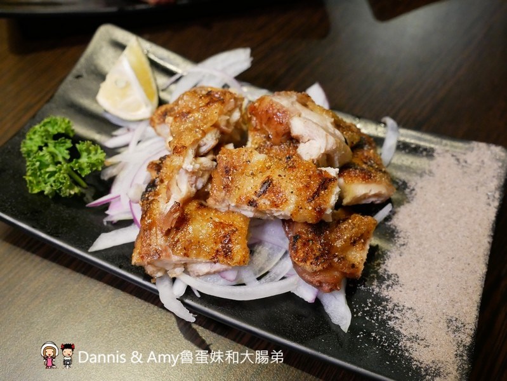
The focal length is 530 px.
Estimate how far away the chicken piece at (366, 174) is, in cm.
32.7
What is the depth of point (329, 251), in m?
0.281
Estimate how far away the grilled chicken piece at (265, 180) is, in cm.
29.7
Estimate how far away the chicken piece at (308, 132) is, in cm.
32.4
